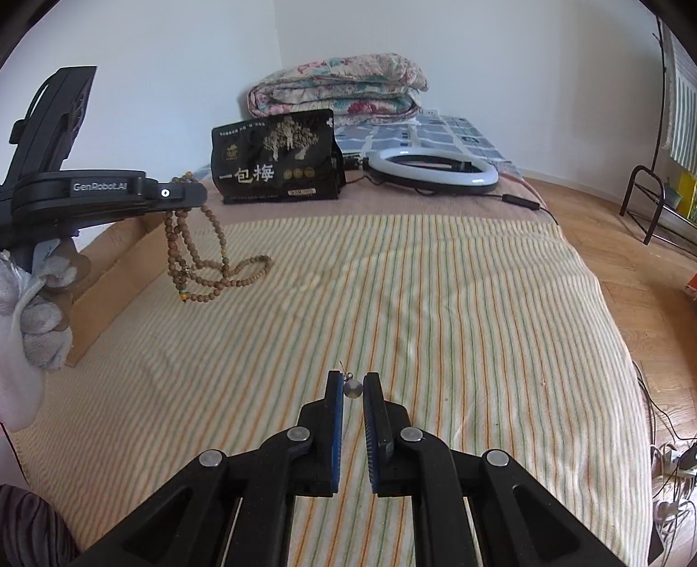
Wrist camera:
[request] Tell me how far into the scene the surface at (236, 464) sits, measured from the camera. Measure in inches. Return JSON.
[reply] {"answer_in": 2.6}
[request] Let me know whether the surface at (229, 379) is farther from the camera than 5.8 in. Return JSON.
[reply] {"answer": true}
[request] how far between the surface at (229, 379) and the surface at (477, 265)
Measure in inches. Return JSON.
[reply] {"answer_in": 10.5}
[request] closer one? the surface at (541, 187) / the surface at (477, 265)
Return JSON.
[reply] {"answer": "surface at (477, 265)"}
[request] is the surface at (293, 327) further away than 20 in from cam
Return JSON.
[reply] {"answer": false}
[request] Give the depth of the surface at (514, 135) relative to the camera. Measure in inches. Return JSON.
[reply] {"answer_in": 50.0}
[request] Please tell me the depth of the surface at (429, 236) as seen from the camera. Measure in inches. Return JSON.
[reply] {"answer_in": 13.0}
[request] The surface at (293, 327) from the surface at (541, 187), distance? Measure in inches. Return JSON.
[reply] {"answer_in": 66.7}
